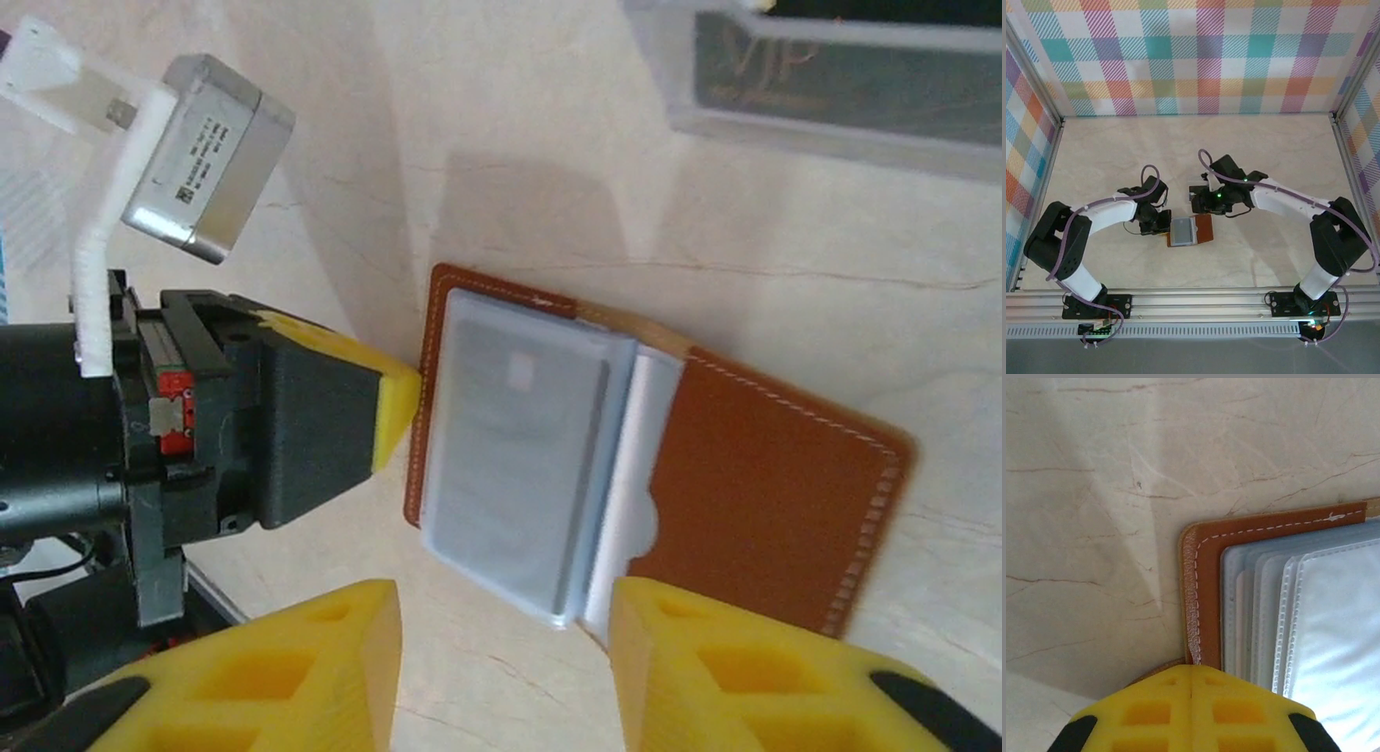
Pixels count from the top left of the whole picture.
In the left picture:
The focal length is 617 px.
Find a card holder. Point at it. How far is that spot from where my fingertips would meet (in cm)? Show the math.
Where the fingertips would meet: at (503, 610), depth ≈ 9.3 cm
Card holder: at (767, 488), depth ≈ 15.3 cm
Ahead = object depth − fingertip depth = 15.3 − 9.3 = 6.0 cm
Right of the fingertips ≈ 6.7 cm
Down from the fingertips ≈ -0.8 cm
Total distance = √(ahead² + right² + down²) = √(6.0² + 6.7² + (-0.8)²) = 9.0 cm
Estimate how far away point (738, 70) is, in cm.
14.8
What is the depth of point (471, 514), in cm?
20.9
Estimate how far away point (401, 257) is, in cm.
22.8
